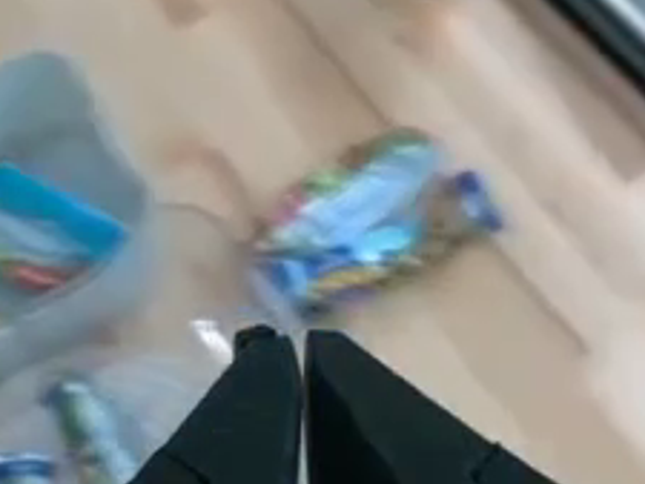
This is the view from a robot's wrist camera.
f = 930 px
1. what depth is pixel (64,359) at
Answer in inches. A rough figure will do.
20 in.
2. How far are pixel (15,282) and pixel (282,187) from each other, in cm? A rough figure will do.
16 cm.
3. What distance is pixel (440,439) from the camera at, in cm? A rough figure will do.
8 cm.
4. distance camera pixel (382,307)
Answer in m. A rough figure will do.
0.52 m.
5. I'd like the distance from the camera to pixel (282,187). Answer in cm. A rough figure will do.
55 cm.
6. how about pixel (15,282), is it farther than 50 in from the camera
No.
